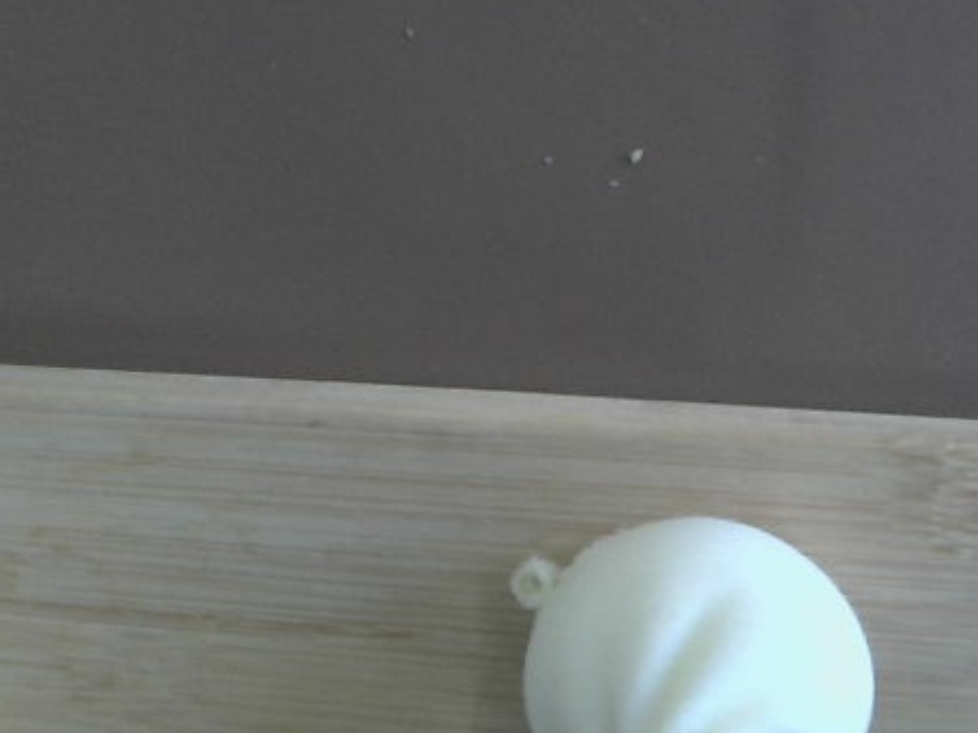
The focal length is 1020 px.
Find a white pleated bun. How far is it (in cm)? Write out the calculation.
Position in the image: (694, 668)
Edge pixels: (524, 668), (874, 668)
Size in the image = 874 − 524 = 350 px
True size ≈ 5.2 cm
Distance = focal length × true size ÷ size in the image = 1020 × 5.2 ÷ 350 = 15.2 cm
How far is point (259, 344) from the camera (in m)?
0.18
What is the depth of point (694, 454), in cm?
16.5
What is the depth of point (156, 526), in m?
0.17
